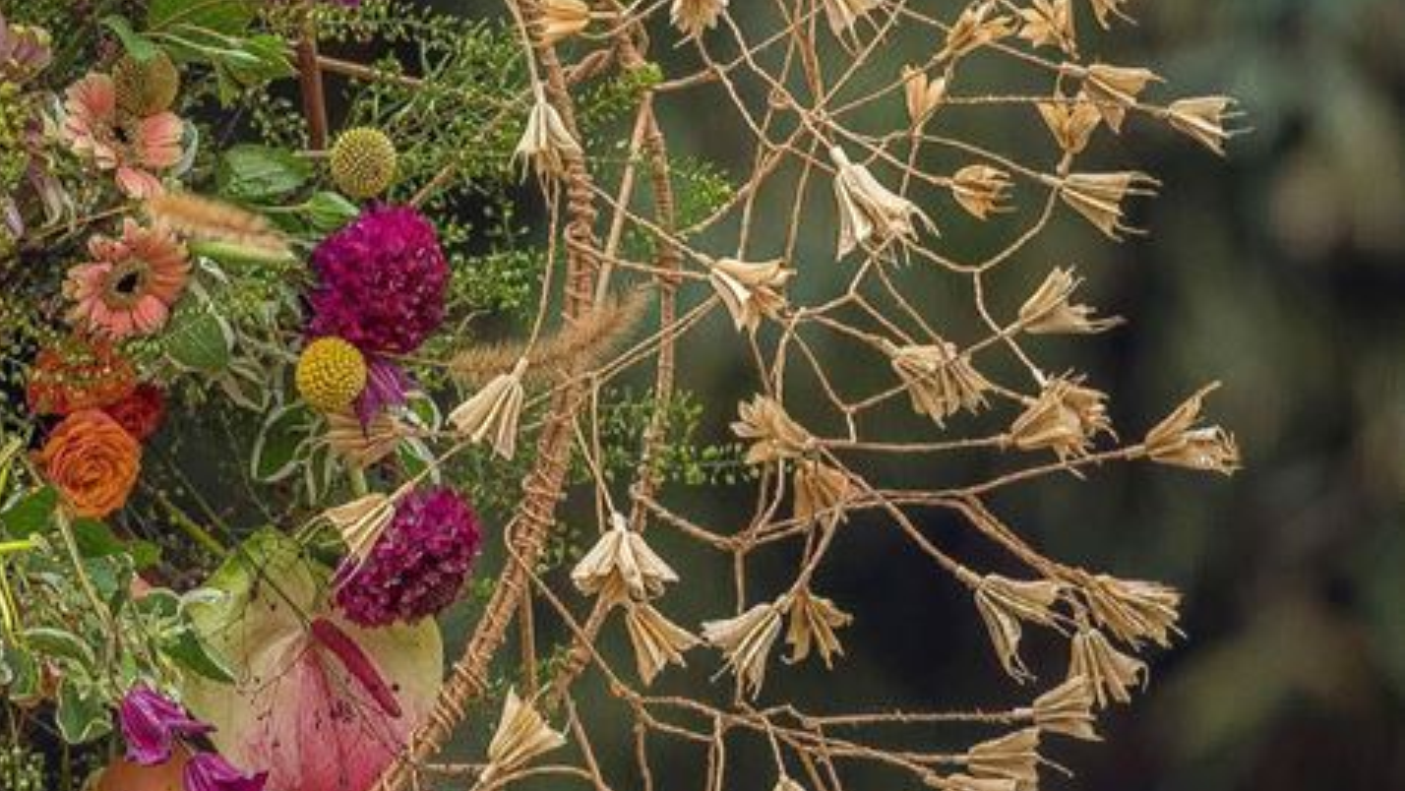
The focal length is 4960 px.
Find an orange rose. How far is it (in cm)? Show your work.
Pixel: (90, 461)
Opposite edges: (75, 411), (107, 512)
Span in the image = sqrt((107 - 75)^2 + (512 - 411)^2) = 106 px
Actual span ≈ 3.9 cm
Distance = focal length * actual span / span in the image = 4960 * 3.9 / 106 = 182.5 cm
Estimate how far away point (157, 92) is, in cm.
184.3
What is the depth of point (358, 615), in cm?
186.7
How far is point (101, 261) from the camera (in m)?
1.82
